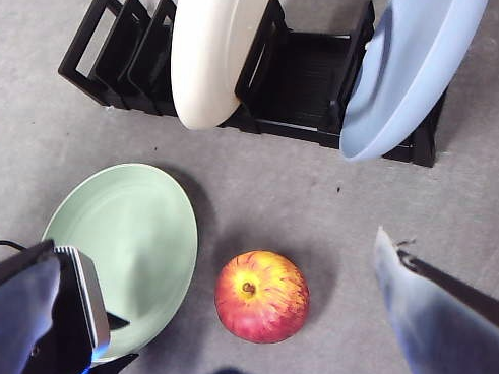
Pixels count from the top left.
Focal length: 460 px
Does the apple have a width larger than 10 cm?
no
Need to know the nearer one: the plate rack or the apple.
the apple
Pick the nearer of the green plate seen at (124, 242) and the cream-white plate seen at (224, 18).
the cream-white plate
